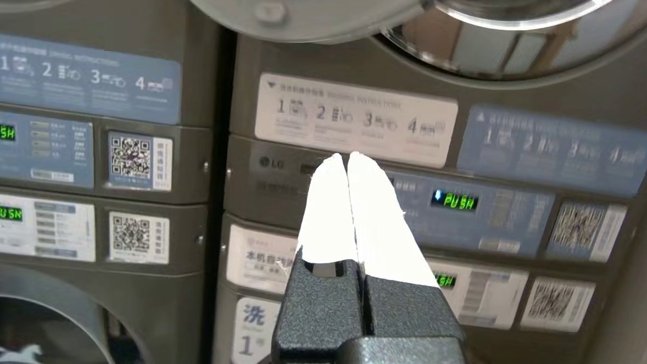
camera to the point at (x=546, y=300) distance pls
23.2 in

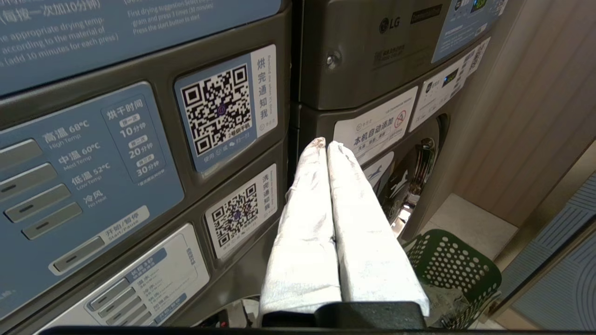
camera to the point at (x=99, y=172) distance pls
7.2 in

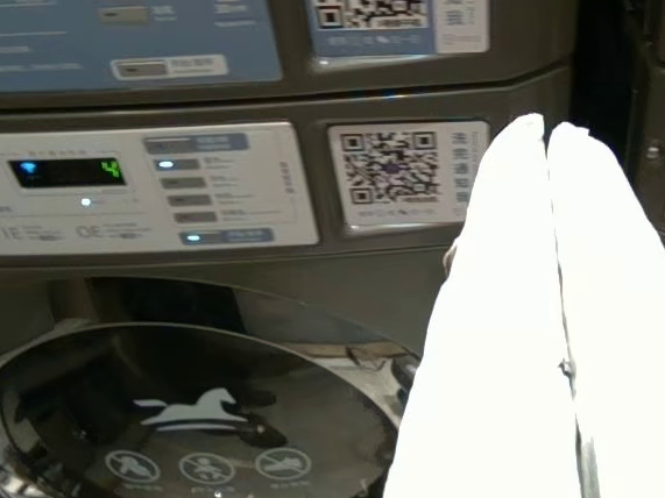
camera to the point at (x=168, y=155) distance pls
19.6 in

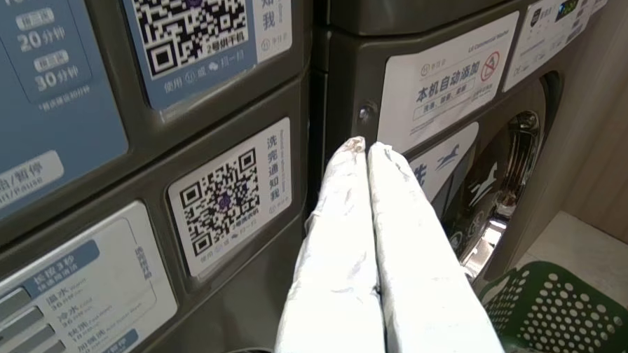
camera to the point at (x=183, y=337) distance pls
13.0 in

